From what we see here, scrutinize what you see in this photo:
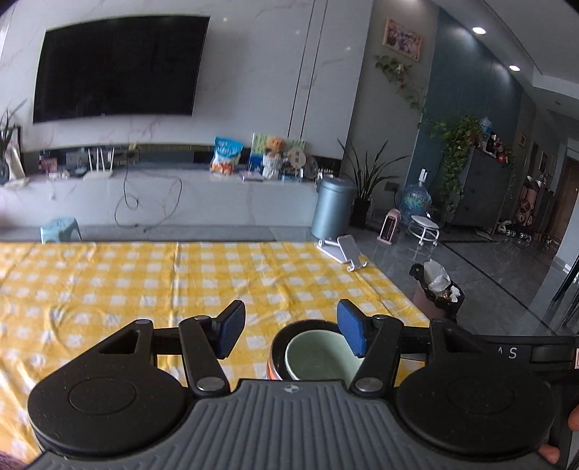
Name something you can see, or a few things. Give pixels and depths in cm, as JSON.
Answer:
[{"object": "pale green bowl", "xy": [315, 356], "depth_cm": 30.5}, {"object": "dark-rimmed bowl", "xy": [280, 344], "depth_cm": 29.0}, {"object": "black bag", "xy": [438, 289], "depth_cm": 100.4}, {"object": "white stand", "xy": [349, 250], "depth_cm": 72.4}, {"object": "yellow checked table", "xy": [144, 282], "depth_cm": 50.1}]

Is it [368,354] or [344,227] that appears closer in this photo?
[368,354]

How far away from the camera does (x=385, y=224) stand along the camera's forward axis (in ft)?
6.392

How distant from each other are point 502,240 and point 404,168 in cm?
203.4

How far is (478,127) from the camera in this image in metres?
2.149

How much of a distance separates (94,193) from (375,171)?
201.6cm

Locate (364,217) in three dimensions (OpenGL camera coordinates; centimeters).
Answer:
(59.5, 19.3, -211.9)

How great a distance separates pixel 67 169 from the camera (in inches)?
53.52

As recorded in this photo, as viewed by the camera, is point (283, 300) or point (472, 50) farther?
point (472, 50)

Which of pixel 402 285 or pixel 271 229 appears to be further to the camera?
pixel 271 229

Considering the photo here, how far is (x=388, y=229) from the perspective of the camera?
1949 millimetres

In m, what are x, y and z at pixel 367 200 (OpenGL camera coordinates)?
(0.624, 0.333, -2.102)

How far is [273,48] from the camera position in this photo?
152.1 cm

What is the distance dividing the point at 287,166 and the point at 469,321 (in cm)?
157.1

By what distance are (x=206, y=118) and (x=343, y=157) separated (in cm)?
111.7

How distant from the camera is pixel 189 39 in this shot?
1238 mm

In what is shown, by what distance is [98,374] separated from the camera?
5.3 centimetres

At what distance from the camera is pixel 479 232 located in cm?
285.4
